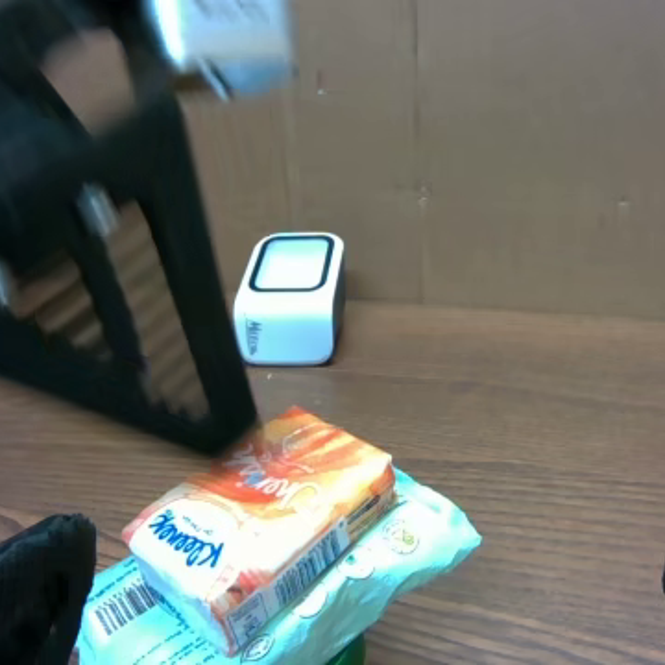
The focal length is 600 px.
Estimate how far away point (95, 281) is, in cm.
11.6
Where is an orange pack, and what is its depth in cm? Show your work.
Position in the image: (242, 534)
Edge pixels: (168, 601), (349, 436)
Span in the image = √((349 - 168)² + (601 - 436)²) = 245 px
Actual span ≈ 7.5 cm
Depth = focal length · actual span / span in the image = 600 · 7.5 / 245 = 18.4 cm
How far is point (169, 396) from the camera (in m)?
0.13
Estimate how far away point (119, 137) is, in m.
0.11
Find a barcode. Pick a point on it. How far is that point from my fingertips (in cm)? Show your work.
Where the fingertips would meet: pixel (381, 550), depth ≈ 9.5 cm
Barcode: pixel (303, 573), depth ≈ 17.6 cm
Forward = object depth - fingertip depth = 17.6 - 9.5 = 8.1 cm
Right of the fingertips ≈ -2.3 cm
Down from the fingertips ≈ 3.7 cm
Straight-line distance = √(forward² + right² + down²) = √(8.1² + (-2.3)² + 3.7²) = 9.2 cm
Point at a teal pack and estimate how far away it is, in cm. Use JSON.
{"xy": [135, 634], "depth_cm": 17.7}
